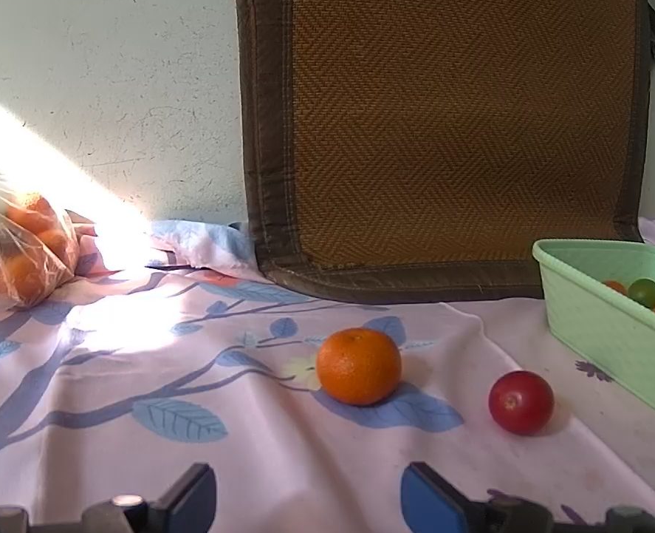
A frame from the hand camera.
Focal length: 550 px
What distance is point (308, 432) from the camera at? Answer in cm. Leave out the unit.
21.3
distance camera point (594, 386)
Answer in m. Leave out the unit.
0.274
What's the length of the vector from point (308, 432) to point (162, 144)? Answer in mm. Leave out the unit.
259
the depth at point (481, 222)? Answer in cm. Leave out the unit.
45.8
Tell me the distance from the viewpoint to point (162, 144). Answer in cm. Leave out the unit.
38.5
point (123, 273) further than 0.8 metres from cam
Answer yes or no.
No.
